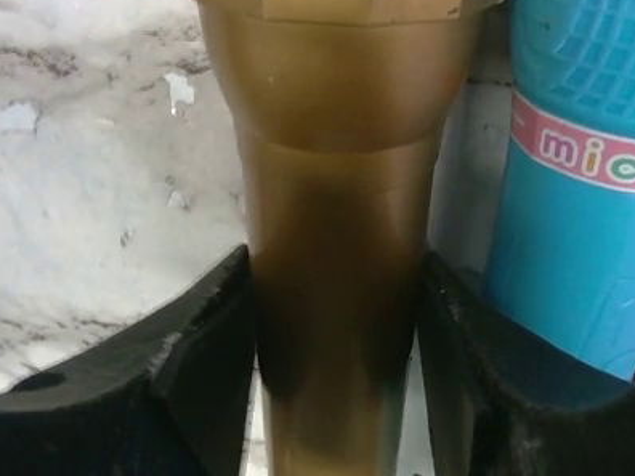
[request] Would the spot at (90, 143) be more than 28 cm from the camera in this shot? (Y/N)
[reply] N
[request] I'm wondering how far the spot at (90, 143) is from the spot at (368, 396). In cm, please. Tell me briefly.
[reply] approx 8.5 cm
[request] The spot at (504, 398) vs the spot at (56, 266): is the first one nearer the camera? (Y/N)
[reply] Y
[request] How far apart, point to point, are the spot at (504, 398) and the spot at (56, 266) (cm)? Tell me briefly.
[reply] Estimated: 13.4 cm.
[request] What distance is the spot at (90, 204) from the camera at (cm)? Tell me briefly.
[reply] Approximately 15.7 cm.
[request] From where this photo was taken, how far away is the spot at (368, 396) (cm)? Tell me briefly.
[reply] Roughly 12.5 cm from the viewpoint.
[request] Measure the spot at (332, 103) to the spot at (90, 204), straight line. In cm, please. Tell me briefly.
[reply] Looks like 9.1 cm.
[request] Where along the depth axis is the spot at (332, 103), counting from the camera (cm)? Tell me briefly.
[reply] Around 8.6 cm.
